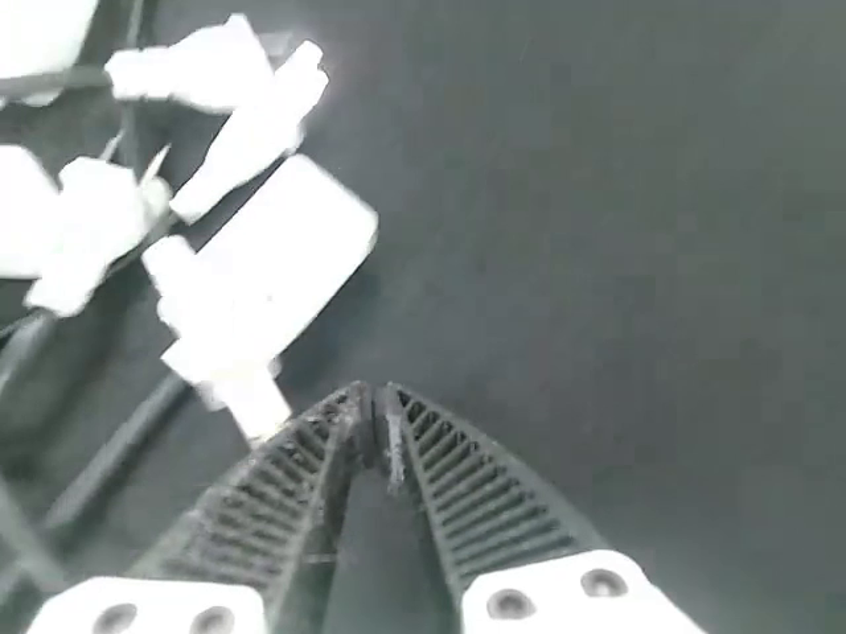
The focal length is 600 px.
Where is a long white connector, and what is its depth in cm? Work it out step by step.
Location: (262, 131)
Endpoints: (180, 215), (323, 72)
Size in pixels = sqrt((323 - 180)^2 + (215 - 72)^2) = 202 px
Physical size: about 5.5 cm
Distance = focal length * physical size / size in pixels = 600 * 5.5 / 202 = 16.3 cm
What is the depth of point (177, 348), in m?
0.148
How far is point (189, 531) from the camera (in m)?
0.086
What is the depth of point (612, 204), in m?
0.193
